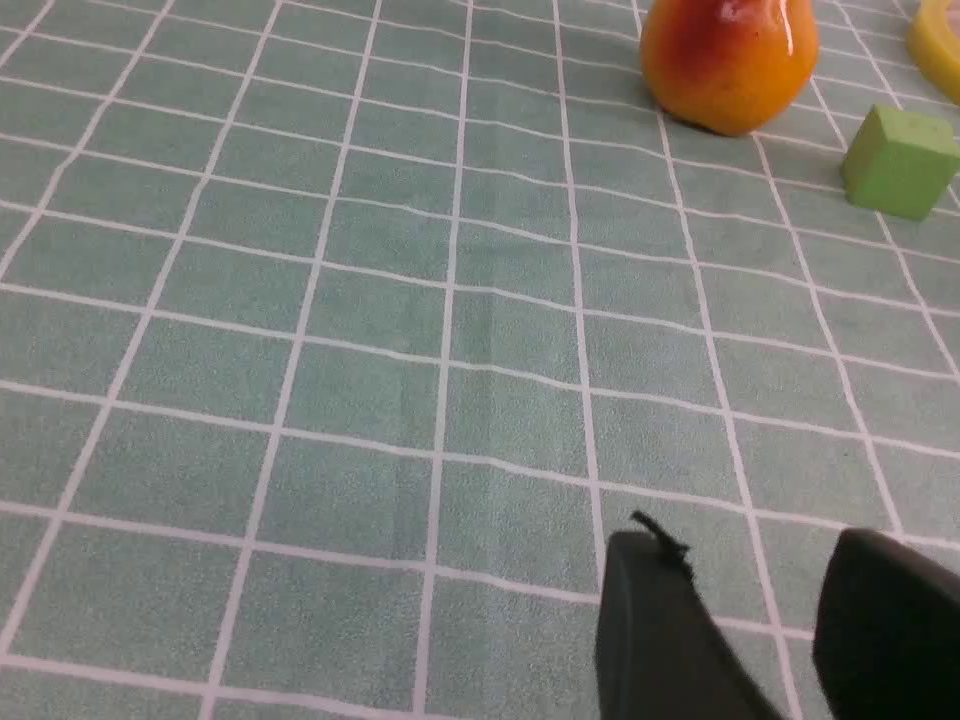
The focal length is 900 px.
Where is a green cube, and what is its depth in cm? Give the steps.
Position in the image: (901, 163)
Edge pixels: (889, 213), (915, 113)
Size in pixels = √((915 - 889)² + (213 - 113)²) = 103 px
Actual size ≈ 4.6 cm
Depth = focal length × actual size / size in pixels = 900 × 4.6 / 103 = 40.2 cm
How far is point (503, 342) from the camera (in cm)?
31.9
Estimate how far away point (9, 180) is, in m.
0.330
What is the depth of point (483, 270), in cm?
34.6
